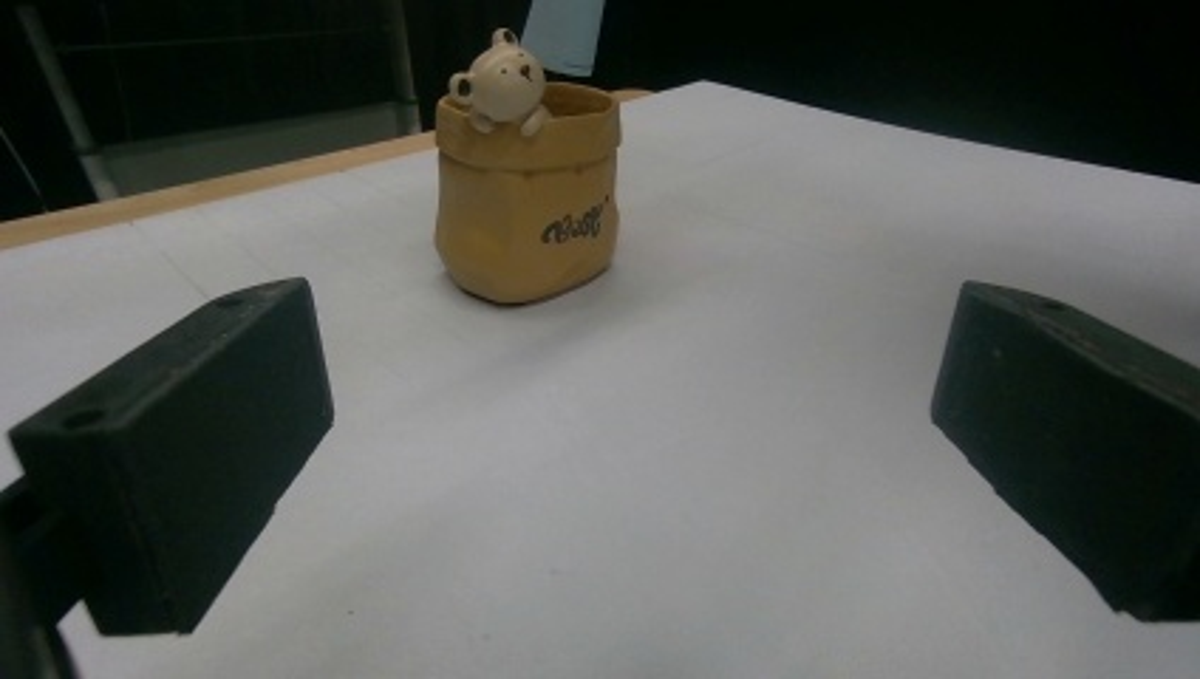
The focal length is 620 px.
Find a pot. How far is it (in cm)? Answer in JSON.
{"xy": [525, 199], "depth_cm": 24.1}
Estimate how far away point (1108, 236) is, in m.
0.350
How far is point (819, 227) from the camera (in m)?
0.347
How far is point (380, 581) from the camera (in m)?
0.156
